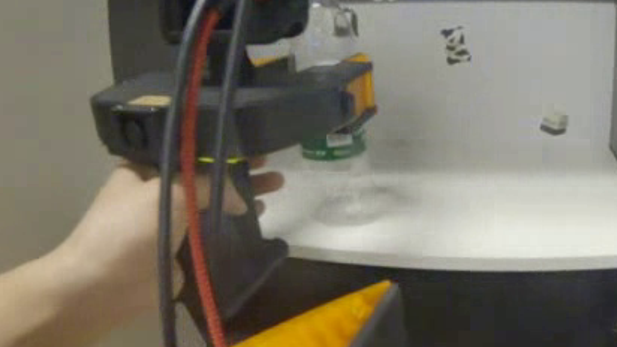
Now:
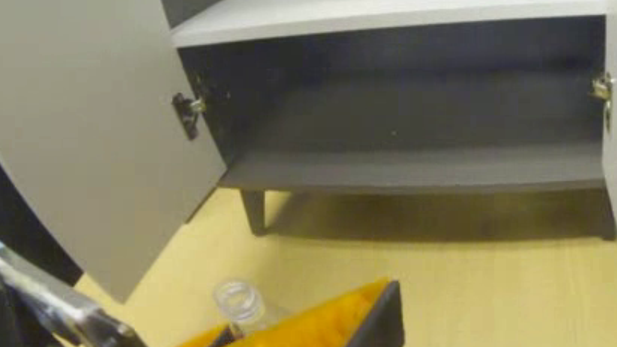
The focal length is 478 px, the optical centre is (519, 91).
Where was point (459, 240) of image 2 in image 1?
out of view
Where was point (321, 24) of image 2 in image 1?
[320, 256]
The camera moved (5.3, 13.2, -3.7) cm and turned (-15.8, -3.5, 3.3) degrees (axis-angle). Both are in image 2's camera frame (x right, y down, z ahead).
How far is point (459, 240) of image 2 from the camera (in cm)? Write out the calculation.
In image 1: out of view, so can't triangulate
Depth ~ 57.0 cm
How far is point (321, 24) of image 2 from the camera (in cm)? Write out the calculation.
In image 1: (320, 256)
Lens distortion: too large to triangulate
Depth ~ 42.2 cm
